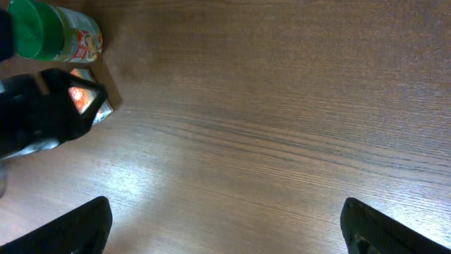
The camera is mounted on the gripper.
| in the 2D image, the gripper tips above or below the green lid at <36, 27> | Below. |
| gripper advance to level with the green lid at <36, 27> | 20.3 cm. |
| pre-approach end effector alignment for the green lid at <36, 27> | Left: 21.0 cm and up: 6.7 cm. |
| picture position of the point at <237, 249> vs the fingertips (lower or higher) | Lower. |
